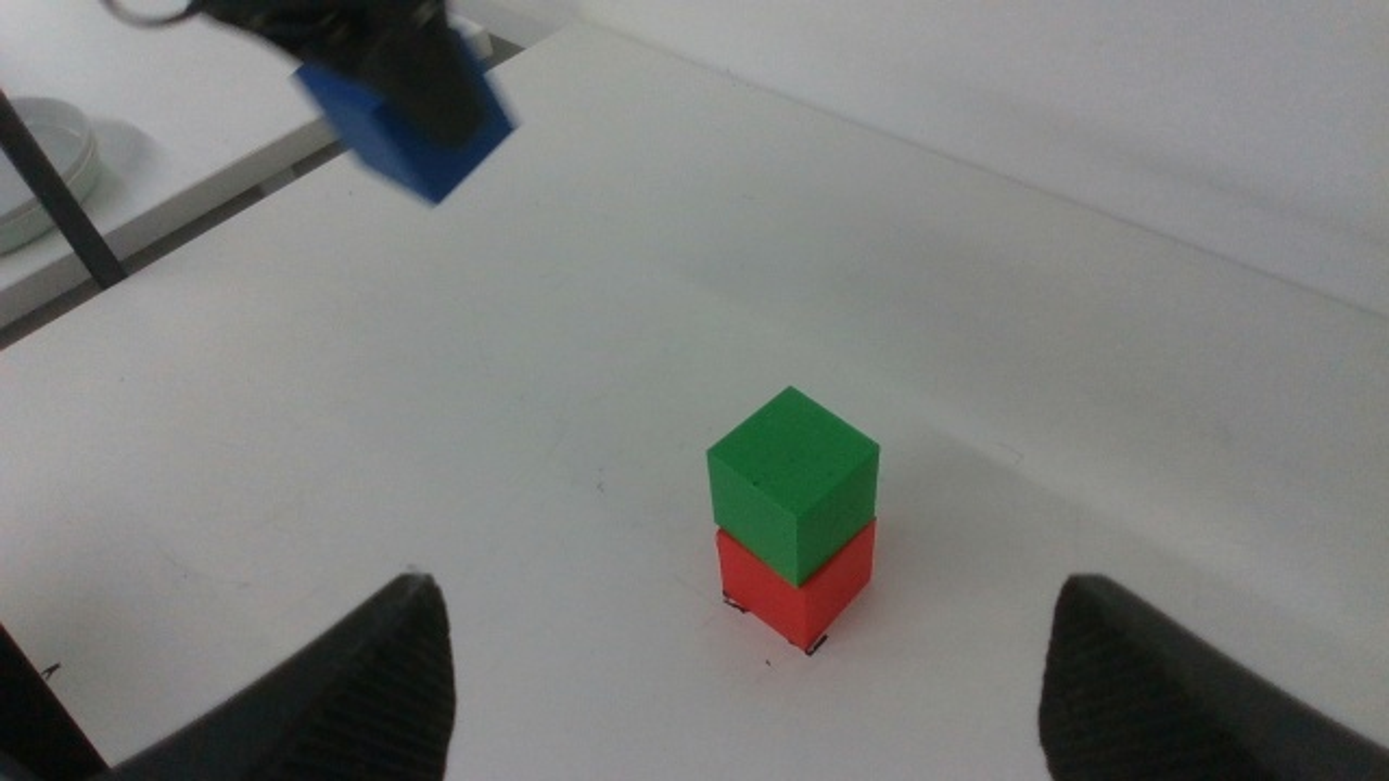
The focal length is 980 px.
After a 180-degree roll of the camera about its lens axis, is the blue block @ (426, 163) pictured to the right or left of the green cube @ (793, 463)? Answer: Right.
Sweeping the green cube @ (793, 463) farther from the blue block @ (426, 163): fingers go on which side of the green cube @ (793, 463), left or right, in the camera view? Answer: Left.
